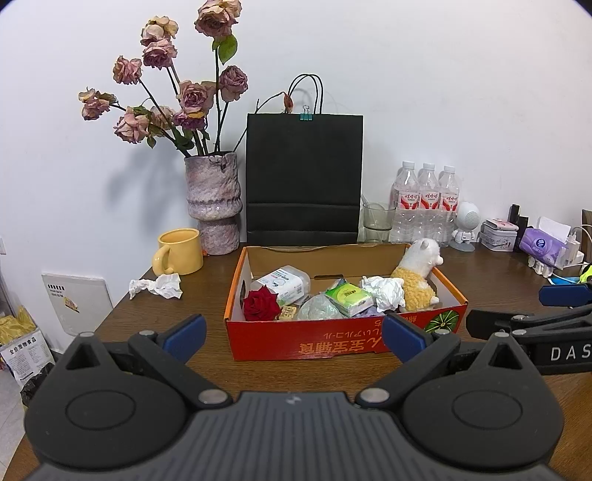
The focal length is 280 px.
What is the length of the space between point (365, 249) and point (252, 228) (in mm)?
260

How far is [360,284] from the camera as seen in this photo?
0.463 metres

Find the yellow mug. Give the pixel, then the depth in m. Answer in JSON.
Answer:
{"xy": [180, 252], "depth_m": 0.550}

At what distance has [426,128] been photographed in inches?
25.25

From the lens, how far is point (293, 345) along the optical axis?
1.098 ft

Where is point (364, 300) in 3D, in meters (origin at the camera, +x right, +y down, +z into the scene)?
(0.106, 0.079, 0.403)

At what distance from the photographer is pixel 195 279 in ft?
1.821

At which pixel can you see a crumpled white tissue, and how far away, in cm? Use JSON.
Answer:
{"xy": [385, 292], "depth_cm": 41.3}

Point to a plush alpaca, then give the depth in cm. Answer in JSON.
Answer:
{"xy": [418, 276], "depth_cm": 43.0}

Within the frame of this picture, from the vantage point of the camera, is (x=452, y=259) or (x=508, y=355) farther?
(x=452, y=259)

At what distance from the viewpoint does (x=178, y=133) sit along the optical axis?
21.60 inches

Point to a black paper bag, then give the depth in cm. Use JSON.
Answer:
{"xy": [303, 178], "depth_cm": 59.6}

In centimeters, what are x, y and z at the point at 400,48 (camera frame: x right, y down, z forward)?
(28.4, -53.2, 55.5)

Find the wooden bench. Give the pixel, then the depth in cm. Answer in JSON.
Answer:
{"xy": [211, 283], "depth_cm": 54.2}

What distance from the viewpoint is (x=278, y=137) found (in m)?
0.568

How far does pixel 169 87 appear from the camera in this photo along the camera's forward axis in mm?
605

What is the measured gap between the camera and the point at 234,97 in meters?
0.483

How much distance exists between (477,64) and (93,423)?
96.9 centimetres

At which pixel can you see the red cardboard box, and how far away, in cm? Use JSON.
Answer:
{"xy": [344, 342], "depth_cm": 33.8}

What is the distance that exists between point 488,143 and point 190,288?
2.930 ft

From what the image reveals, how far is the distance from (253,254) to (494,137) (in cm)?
78.1

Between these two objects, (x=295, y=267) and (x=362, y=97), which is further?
(x=362, y=97)

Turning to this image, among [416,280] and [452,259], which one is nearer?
[416,280]
